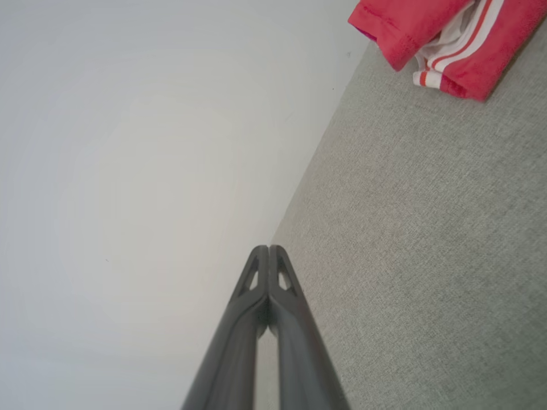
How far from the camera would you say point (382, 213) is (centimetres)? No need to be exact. Point (382, 213) sits about 21 centimetres away.
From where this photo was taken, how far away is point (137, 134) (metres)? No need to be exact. It's about 0.48 metres away.
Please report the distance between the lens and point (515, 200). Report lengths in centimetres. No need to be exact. Around 13 centimetres.
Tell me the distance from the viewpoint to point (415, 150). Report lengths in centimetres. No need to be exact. Estimated at 20 centimetres.
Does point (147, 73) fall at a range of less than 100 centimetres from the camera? Yes
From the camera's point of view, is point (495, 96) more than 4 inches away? Yes
